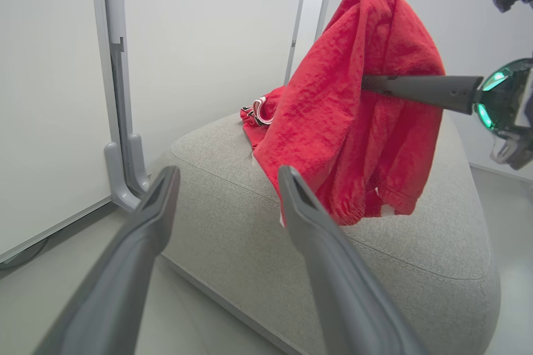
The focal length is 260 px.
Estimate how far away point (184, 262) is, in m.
0.51
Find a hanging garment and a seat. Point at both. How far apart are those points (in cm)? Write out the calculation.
Hanging garment: pixel (354, 110), depth ≈ 20.2 cm
Seat: pixel (428, 249), depth ≈ 30.2 cm
Difference across the image ≈ 20.0 cm
Depth difference = 30.2 - 20.2 = 10.0 cm
Total distance = √(difference across the image² + depth difference²) = √(20.0² + 10.0²) = 22.4 cm
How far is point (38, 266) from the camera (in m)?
0.62
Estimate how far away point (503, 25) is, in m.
0.94
